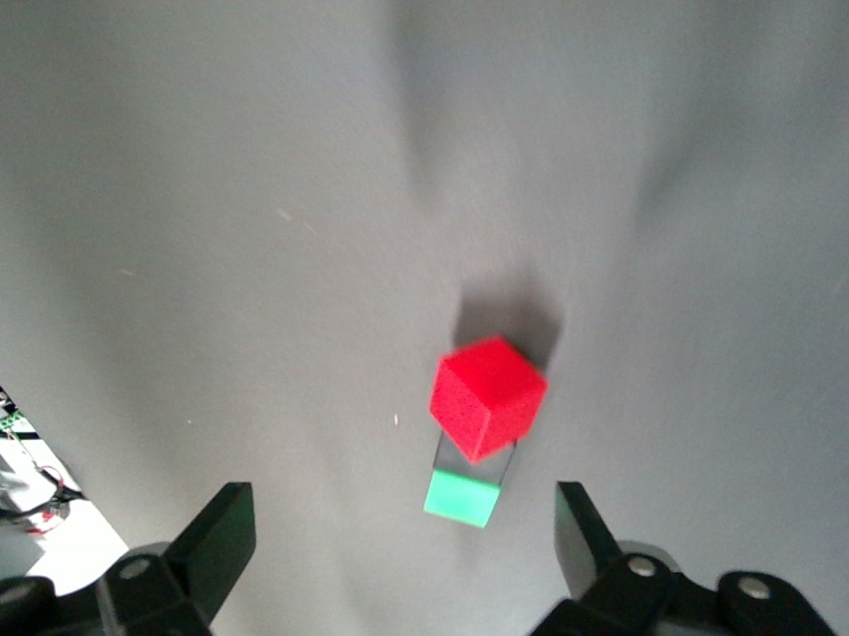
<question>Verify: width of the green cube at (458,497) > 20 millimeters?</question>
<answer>yes</answer>
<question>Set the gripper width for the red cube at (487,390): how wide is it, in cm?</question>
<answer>4.8 centimeters</answer>
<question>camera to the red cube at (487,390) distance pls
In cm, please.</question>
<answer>21.2 centimeters</answer>
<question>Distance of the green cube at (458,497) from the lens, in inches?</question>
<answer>10.5 inches</answer>
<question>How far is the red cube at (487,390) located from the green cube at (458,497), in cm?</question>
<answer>8.5 centimeters</answer>
